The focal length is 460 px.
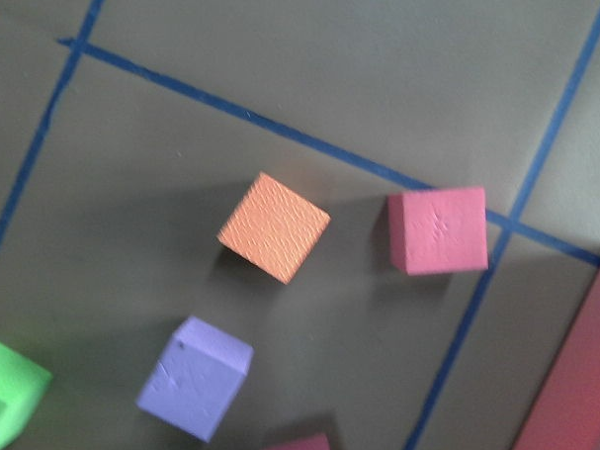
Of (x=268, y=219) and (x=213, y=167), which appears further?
(x=213, y=167)

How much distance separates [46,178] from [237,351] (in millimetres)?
218

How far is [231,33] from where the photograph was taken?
1.262ft

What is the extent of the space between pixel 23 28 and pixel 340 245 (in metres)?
0.324

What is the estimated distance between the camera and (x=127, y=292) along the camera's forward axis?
39.4 centimetres

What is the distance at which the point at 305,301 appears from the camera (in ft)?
1.295

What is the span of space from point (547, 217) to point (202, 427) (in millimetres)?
330

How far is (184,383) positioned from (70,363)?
127mm

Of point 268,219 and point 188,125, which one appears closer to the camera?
point 268,219

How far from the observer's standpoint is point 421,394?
1.306ft

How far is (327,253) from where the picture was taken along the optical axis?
0.393m

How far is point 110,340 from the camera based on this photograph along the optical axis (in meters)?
0.396

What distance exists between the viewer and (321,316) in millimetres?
395

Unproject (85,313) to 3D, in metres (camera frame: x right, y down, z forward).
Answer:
(-0.184, 0.075, 0.395)

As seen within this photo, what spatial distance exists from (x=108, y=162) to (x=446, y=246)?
0.933 feet

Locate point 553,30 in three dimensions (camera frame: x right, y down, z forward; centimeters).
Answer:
(21.6, -16.7, 38.4)

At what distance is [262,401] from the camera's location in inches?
15.70

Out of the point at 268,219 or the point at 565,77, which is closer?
the point at 268,219

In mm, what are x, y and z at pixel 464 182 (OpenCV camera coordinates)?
(141, -37, 390)

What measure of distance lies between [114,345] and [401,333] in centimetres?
24.8

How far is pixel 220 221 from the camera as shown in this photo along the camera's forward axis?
1.286 ft
